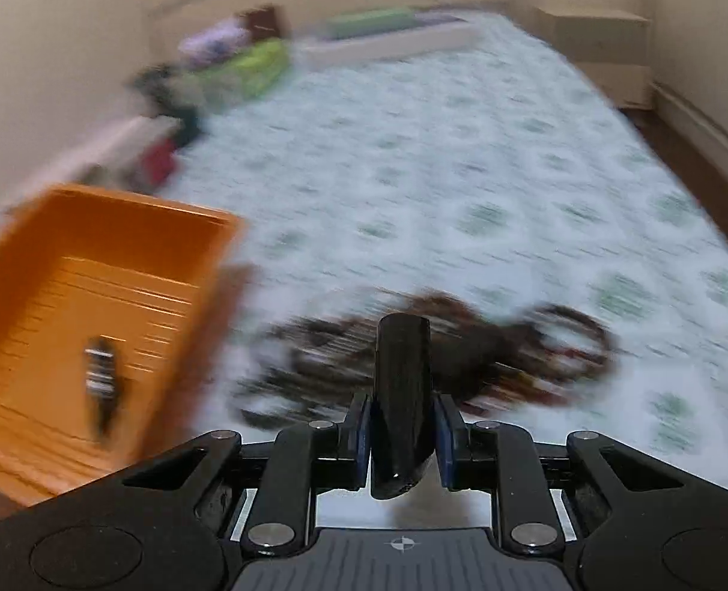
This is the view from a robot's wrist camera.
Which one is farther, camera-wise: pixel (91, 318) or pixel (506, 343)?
pixel (91, 318)
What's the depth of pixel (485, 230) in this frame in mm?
351
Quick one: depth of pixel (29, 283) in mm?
307
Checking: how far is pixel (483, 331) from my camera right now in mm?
241
